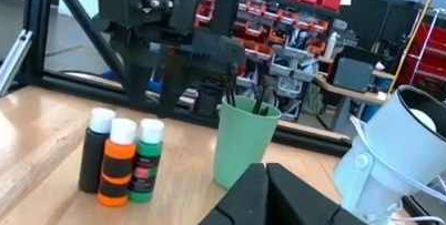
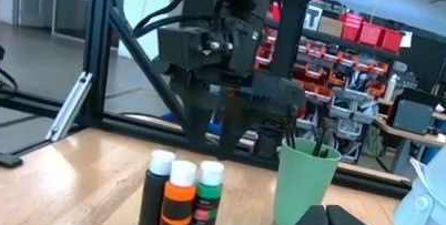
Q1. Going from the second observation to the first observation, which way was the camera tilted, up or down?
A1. down

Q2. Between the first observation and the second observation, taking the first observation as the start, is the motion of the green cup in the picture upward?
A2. no

